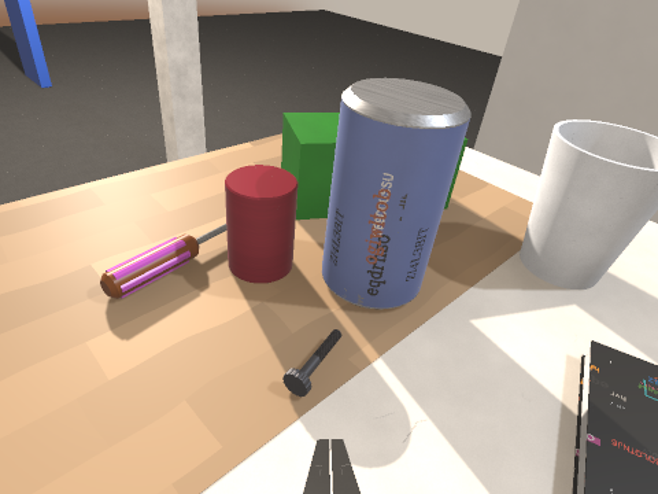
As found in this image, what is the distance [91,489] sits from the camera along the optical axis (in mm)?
175

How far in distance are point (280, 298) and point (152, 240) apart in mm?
105

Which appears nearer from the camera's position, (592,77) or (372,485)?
(372,485)

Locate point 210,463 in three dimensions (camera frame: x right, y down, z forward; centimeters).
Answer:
(-5.0, 9.1, 18.8)

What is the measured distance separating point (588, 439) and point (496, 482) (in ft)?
0.153

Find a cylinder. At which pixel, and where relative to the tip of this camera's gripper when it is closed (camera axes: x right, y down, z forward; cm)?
[261,222], offset (-3.9, -7.4, 12.0)

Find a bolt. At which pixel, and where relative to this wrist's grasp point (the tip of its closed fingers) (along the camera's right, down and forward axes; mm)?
[299, 379], offset (-14, 2, 76)

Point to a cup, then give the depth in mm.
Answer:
(596, 198), 265 mm

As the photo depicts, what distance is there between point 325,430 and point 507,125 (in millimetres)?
642

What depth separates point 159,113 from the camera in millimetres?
2422

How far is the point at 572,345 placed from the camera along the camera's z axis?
0.878ft

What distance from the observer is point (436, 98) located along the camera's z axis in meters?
0.227

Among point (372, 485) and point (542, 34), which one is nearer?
point (372, 485)

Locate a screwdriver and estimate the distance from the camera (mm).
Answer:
(152, 264), 265 mm

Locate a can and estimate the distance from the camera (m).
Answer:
[390,187], 0.221 m

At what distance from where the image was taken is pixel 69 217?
1.049 ft

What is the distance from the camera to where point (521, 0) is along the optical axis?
24.94 inches

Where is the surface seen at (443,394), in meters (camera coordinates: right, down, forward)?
(0.059, 0.076, 0.229)

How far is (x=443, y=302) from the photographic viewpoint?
0.939 feet

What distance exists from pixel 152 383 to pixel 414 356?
13.7 centimetres

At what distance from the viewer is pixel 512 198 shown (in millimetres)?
414
